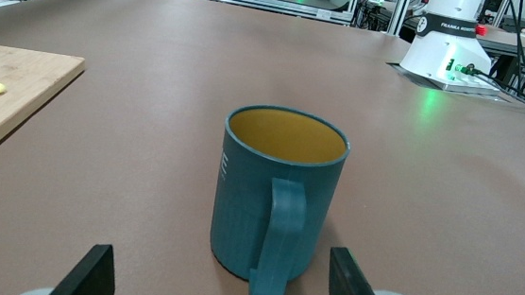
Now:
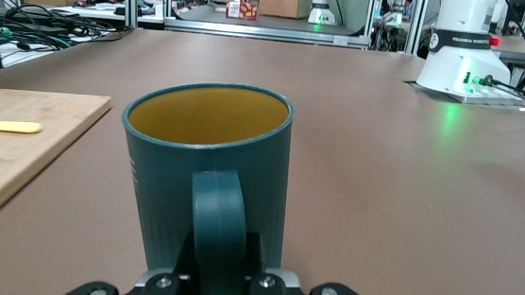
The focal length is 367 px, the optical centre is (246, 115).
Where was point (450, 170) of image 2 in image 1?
[434, 160]
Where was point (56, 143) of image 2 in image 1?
[21, 108]
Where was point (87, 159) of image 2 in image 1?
[57, 127]
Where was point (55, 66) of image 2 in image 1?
[21, 18]
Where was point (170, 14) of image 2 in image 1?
out of view
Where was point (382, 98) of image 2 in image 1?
[366, 79]
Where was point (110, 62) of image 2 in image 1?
[84, 19]
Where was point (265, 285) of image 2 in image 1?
on the gripper
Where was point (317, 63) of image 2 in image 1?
[301, 37]
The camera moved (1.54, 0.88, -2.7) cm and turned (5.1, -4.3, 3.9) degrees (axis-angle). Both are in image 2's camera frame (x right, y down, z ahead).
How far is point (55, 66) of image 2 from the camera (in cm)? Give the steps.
In image 1: (21, 18)
Lens distortion: small
With the camera's turn undone = (21, 18) rotated by (-5.1, 4.3, -3.9) degrees = (56, 69)
Disparity in y = 69 − 66 = 3 px, too small to triangulate
Estimated depth ≈ 79.8 cm
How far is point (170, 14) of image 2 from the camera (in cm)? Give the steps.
In image 1: out of view, so can't triangulate
Estimated depth ≈ 212.3 cm
